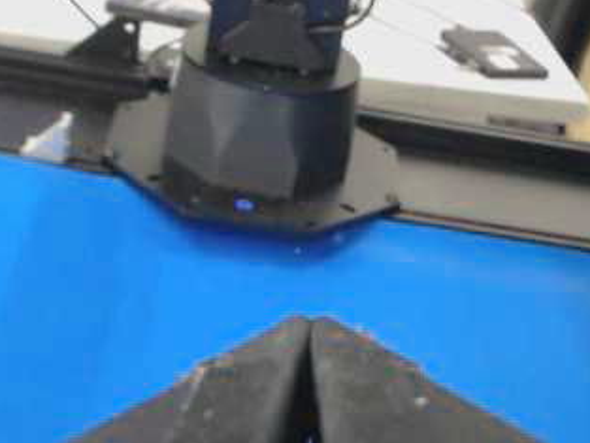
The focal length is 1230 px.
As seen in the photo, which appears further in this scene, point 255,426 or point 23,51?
point 23,51

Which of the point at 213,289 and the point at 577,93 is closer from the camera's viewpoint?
the point at 213,289

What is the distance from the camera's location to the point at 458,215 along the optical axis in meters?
0.824

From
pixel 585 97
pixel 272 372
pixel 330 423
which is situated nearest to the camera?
pixel 330 423

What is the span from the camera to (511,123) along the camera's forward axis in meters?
1.184

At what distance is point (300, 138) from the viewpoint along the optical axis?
2.561 ft

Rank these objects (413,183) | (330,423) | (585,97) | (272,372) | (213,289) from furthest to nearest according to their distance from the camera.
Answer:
(585,97)
(413,183)
(213,289)
(272,372)
(330,423)

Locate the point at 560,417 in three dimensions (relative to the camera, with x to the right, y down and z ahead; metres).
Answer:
(0.146, 0.108, 0.666)

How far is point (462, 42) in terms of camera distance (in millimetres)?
1242

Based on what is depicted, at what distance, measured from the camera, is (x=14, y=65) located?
2.941 ft

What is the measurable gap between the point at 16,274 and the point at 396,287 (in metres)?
0.227

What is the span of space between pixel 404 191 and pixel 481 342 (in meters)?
0.164

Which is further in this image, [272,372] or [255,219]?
[255,219]

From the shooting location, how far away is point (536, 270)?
0.790 meters

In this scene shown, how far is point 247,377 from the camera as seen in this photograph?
5.04 inches

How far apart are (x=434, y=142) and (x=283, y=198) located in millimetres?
185

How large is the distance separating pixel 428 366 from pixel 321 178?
0.168 m

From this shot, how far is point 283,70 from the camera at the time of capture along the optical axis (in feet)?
2.586

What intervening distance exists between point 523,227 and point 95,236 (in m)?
0.288

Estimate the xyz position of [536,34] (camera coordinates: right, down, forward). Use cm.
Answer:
(25.8, -19.9, 132.2)

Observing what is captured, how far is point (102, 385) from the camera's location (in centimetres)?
62.5

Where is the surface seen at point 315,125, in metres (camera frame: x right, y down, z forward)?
(0.013, -0.061, 0.781)

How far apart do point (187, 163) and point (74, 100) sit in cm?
13.4
